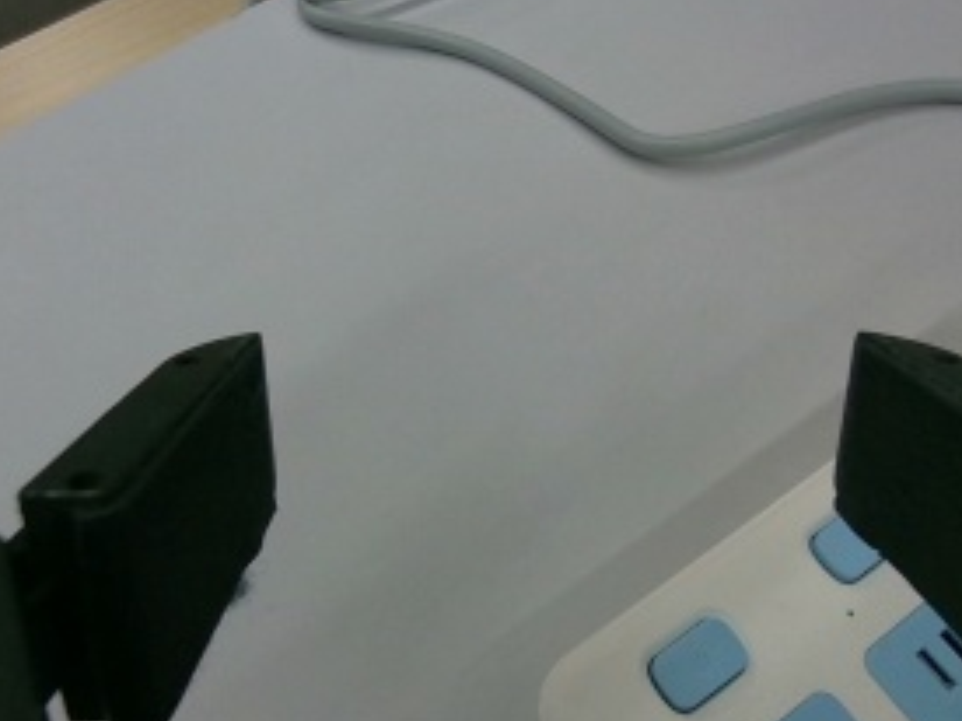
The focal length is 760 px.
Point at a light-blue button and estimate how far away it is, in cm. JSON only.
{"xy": [823, 708], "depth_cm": 14.1}
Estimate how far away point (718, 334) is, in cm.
21.8
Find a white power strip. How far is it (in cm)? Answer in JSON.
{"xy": [760, 645], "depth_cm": 14.8}
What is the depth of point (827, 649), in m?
0.146
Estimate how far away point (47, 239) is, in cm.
26.4
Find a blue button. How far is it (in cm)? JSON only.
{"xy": [694, 666], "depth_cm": 14.7}
